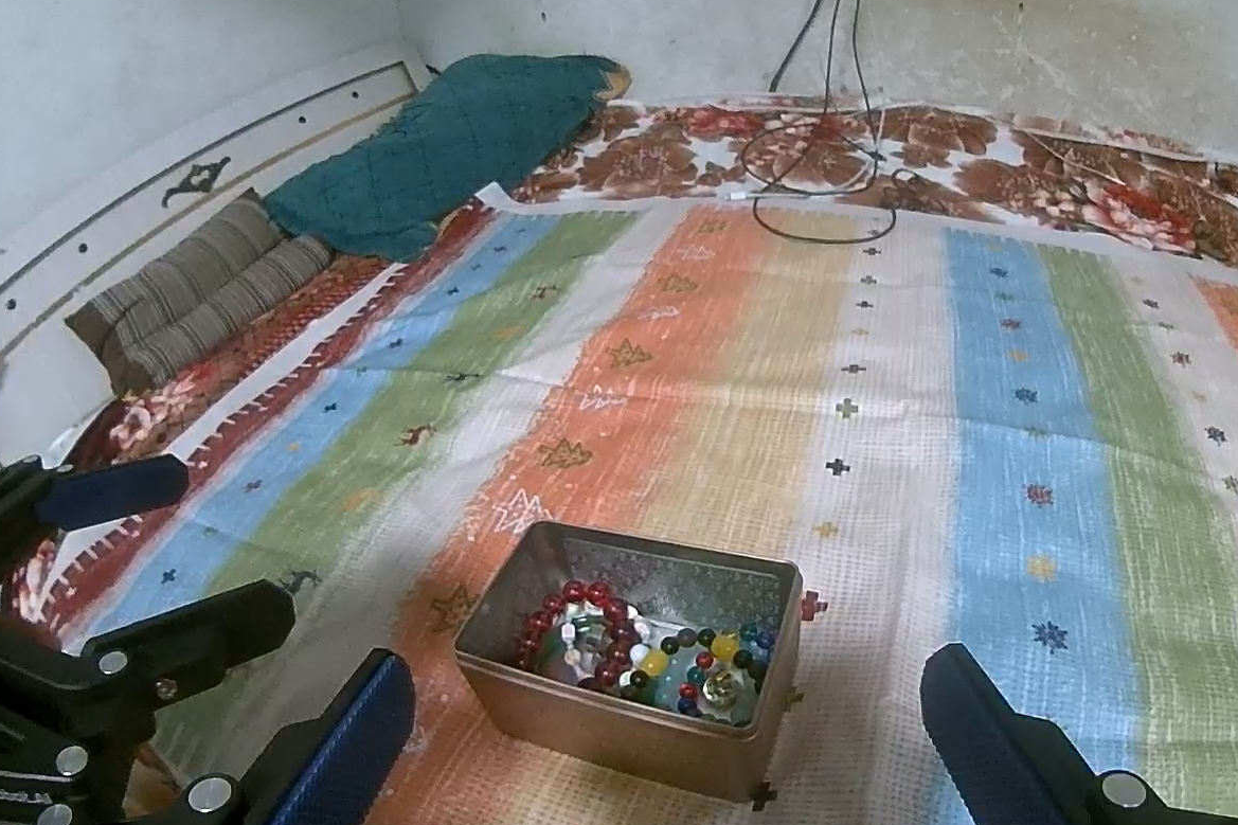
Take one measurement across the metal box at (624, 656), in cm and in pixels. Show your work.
True size ≈ 11.0 cm
Opposite edges: (598, 763), (654, 540)
Size in pixels = √((654 - 598)² + (763 - 540)²) = 230 px
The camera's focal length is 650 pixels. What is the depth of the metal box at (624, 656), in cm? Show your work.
Depth = focal length · true size / size in pixels = 650 · 11.0 / 230 = 31.1 cm
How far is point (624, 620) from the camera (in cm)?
34.3
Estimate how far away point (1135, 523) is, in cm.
35.4
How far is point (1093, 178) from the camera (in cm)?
74.2
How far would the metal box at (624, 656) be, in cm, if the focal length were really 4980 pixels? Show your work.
Depth = focal length · true size / size in pixels = 4980 · 11.0 / 230 = 238.2 cm
